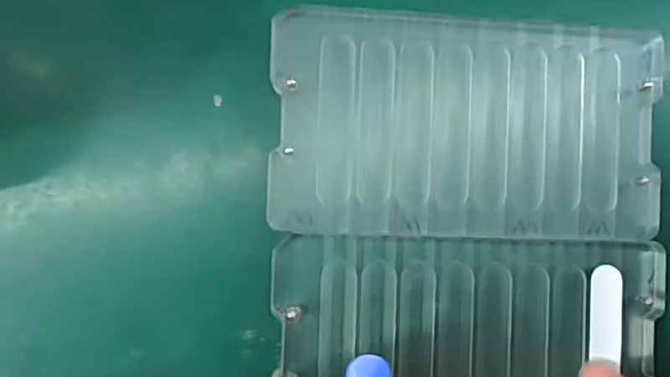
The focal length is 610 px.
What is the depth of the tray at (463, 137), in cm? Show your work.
Endpoints: (270, 82), (663, 92)
Actual size ≈ 12.5 cm
Size in the image = sqrt((663 - 270)^2 + (92 - 82)^2) = 393 px
Depth = focal length * actual size / size in the image = 610 * 12.5 / 393 = 19.4 cm
